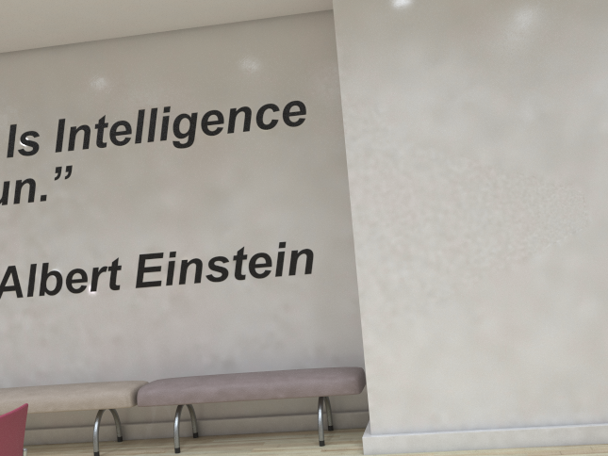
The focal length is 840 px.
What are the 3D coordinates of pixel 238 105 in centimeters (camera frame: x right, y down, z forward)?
(-56, -105, 718)

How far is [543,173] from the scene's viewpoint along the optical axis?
593 centimetres

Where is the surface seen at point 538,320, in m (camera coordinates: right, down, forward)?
(1.68, 0.66, 5.94)

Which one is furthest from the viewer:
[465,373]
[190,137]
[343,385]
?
[190,137]

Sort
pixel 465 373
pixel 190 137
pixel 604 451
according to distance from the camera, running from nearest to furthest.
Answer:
pixel 604 451 → pixel 465 373 → pixel 190 137

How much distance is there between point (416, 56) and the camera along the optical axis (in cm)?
608

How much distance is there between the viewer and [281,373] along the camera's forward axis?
6724 millimetres

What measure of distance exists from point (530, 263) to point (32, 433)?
15.0ft

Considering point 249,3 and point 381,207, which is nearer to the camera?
point 381,207

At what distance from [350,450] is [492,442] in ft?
3.47

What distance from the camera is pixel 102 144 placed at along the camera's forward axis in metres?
7.40

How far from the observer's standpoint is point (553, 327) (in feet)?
19.4

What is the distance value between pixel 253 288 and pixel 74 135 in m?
2.10

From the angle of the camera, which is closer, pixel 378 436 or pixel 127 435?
pixel 378 436

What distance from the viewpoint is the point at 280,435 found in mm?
6942

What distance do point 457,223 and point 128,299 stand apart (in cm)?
304

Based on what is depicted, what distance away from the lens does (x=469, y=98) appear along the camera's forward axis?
6.02 m

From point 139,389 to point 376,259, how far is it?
7.39 feet

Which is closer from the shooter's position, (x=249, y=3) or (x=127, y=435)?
(x=249, y=3)

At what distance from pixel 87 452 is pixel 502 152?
415 centimetres

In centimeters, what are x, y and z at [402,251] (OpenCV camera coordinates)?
(72, 17, 611)

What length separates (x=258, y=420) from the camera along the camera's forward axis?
23.3 feet

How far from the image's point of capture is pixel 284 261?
713 centimetres
